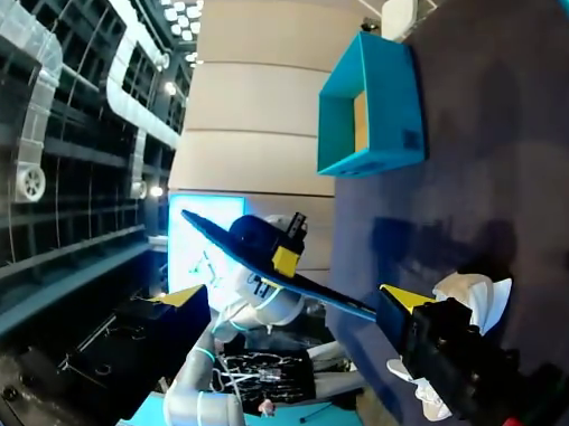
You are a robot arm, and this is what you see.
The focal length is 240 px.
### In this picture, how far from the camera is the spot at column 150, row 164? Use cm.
532 cm.

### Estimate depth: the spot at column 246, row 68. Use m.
2.14 m.

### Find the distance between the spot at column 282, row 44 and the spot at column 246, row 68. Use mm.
466 mm.

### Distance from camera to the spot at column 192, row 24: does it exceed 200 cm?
Yes.

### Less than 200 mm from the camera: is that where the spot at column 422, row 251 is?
No.

